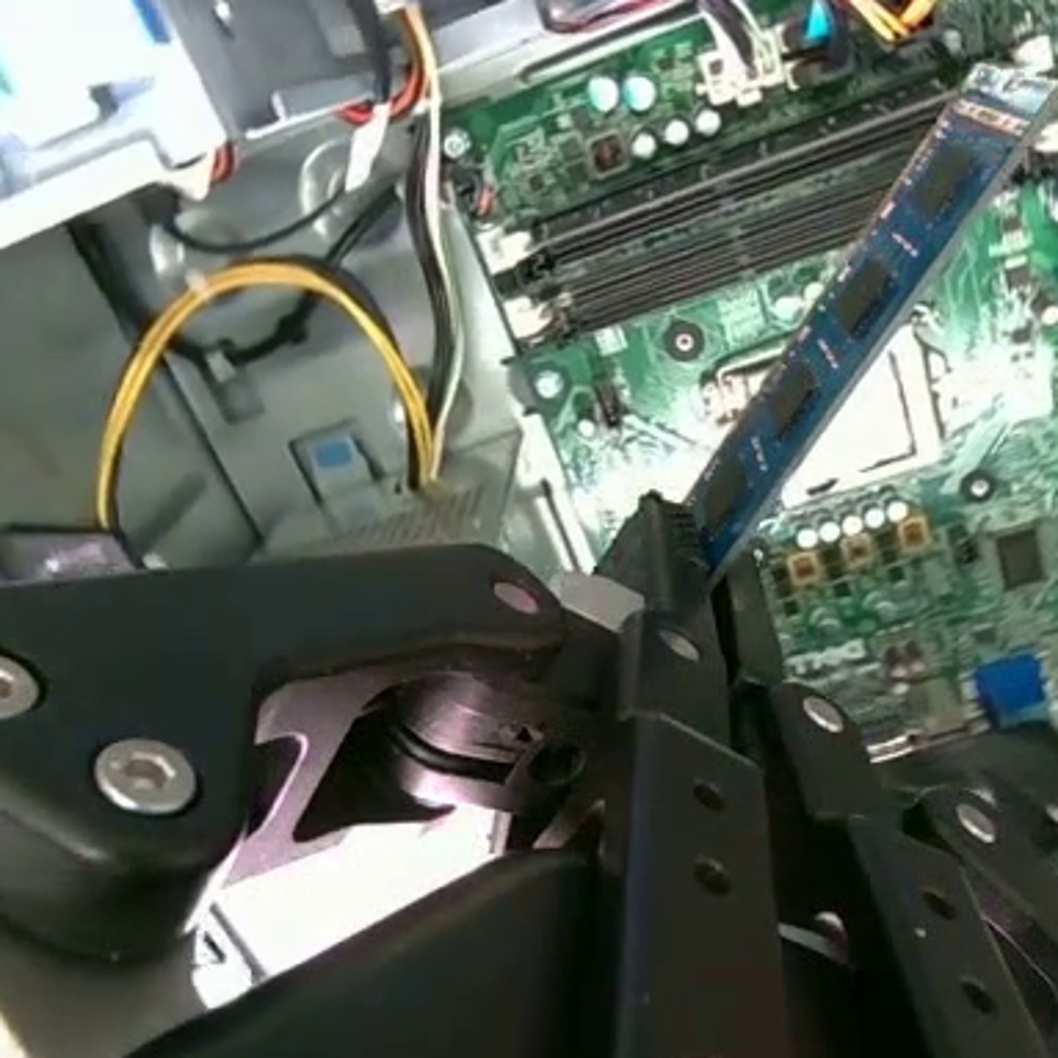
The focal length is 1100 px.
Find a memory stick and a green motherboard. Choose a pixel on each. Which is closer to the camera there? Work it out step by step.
Memory stick: pixel (1001, 109), depth ≈ 13.7 cm
Green motherboard: pixel (1006, 501), depth ≈ 35.1 cm
Compare the depths: 13.7 < 35.1
Closer: memory stick
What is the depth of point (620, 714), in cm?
10.6
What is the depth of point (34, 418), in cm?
25.8
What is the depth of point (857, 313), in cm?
14.7
